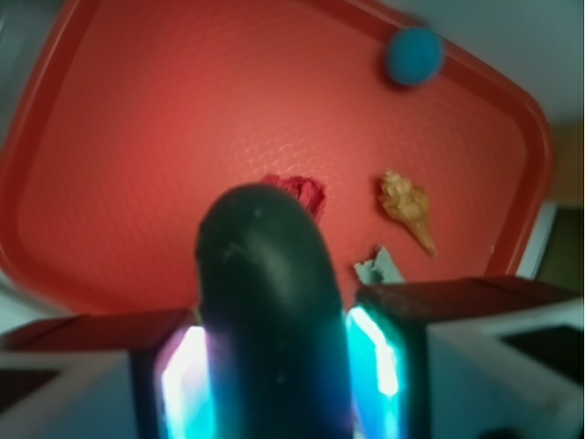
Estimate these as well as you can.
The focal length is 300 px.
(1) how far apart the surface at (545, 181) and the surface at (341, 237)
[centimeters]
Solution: about 19.2 cm
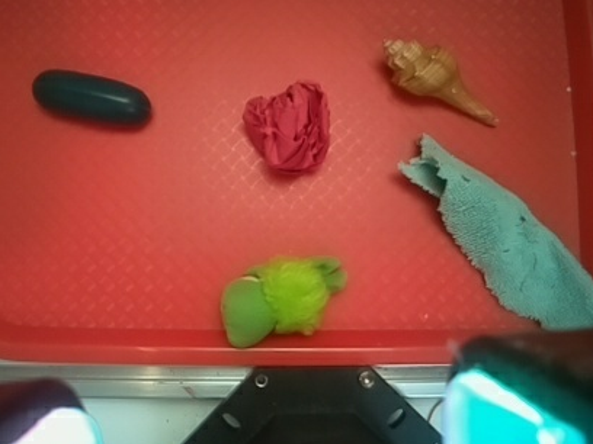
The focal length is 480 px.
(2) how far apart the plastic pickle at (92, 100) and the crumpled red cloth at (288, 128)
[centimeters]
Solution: about 11.5 cm
